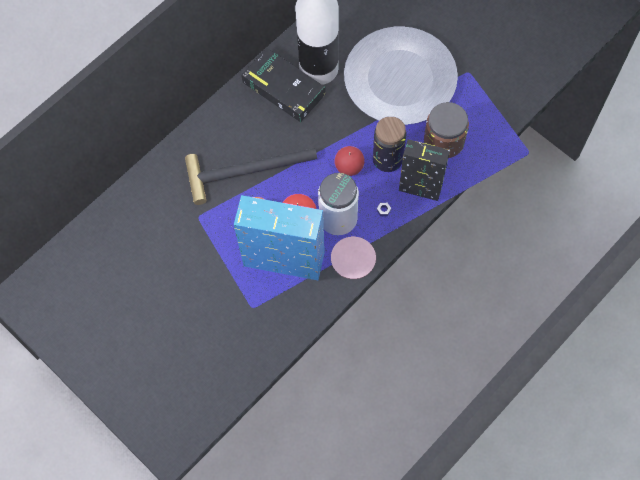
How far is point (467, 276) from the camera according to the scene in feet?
9.713

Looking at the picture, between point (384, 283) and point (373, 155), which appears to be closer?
point (373, 155)

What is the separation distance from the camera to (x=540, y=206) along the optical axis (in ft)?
9.973

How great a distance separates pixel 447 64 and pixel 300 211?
0.589m

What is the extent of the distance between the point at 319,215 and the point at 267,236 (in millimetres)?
108

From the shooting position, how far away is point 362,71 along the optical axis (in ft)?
7.554

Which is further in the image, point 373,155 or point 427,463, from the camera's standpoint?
point 373,155

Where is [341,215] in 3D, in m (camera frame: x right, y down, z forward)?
(0.043, -0.049, 2.061)

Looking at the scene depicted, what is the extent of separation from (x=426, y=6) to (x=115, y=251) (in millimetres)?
907

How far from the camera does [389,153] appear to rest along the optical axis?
6.980ft

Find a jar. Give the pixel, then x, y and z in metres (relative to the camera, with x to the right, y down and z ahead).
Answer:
(389,144), at (0.142, -0.195, 2.096)

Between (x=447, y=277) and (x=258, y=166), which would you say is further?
(x=447, y=277)

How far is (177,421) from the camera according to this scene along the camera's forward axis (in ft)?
6.627

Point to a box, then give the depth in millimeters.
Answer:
[283, 84], 2263 millimeters

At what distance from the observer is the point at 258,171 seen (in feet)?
7.250

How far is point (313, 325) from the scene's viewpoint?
2090mm

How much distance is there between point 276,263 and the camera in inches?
81.94

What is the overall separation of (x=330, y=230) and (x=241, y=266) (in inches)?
7.87

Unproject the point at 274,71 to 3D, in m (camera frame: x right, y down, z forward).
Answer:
(-0.101, -0.373, 2.276)
